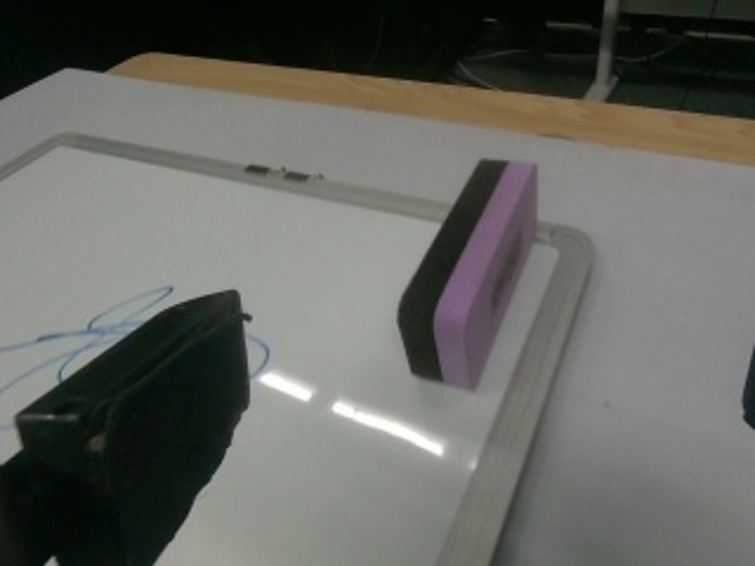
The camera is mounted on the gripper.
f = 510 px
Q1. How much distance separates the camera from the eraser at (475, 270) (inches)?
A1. 8 inches

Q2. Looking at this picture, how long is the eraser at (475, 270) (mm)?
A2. 113 millimetres

